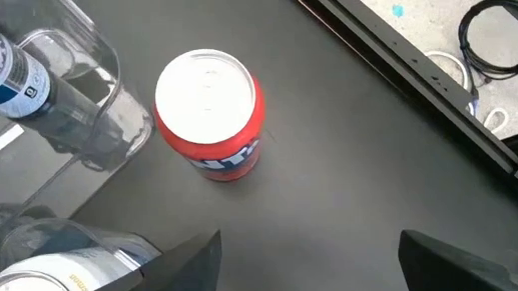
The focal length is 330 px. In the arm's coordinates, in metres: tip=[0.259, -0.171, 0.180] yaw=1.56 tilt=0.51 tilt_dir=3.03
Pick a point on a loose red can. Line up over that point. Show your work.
Loose red can: at (209, 113)
Where the gripper would land: (281, 233)
Error right in the picture: about -0.046 m
Error up in the picture: about 0.067 m
Picture right, in the arm's axes = (cos(yaw), sin(yaw)) = (cos(1.56), sin(1.56)) = (0.011, 1.000)
Picture up, in the arm's axes = (-sin(yaw), cos(yaw)) = (-1.000, 0.011)
Move = error right * picture right + error up * picture up = -0.046 * (0.011, 1.000) + 0.067 * (-1.000, 0.011) = (-0.068, -0.045) m
Target = tip + move = (0.259, -0.171) + (-0.068, -0.045) = (0.191, -0.216) m
Length of the move = sqrt((-0.068)^2 + (-0.045)^2) = 0.082 m
Lined up before the move (within 0.02 m)? 0.082 >= 0.02, so no
